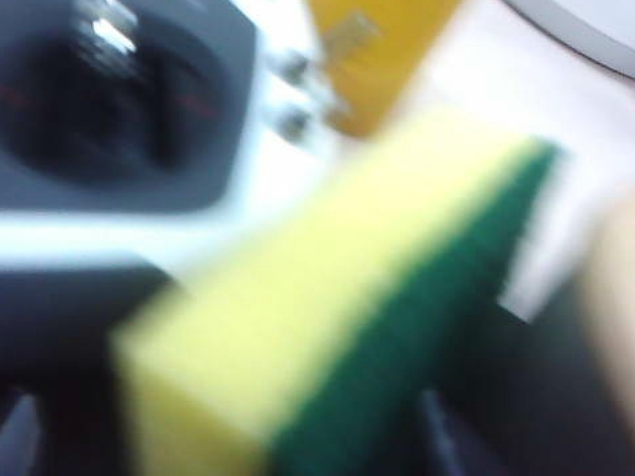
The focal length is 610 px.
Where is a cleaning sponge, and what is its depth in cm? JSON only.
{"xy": [276, 368], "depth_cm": 7.9}
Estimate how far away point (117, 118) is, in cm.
12.4
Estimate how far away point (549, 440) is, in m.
0.10
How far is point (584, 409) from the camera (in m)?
0.10
